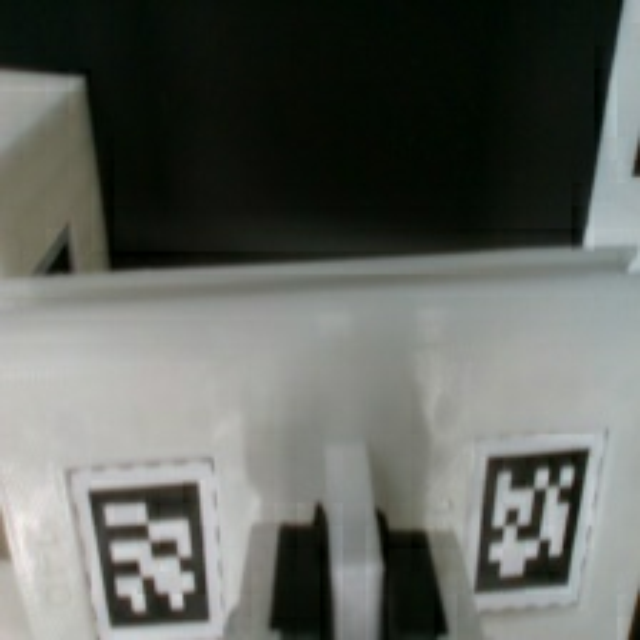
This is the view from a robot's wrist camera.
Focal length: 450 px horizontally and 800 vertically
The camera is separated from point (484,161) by 5 inches.
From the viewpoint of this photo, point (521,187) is 5 inches away.
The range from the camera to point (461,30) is 5 inches.
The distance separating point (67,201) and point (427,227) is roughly 4 inches.
